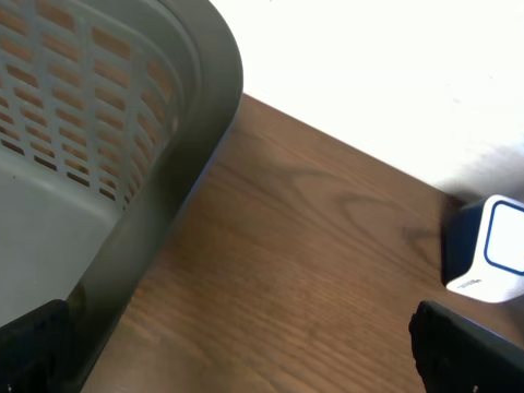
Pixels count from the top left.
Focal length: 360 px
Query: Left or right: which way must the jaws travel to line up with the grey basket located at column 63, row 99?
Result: left
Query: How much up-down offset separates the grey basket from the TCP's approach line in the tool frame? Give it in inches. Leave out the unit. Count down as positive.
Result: -0.9
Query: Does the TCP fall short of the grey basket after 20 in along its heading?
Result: no
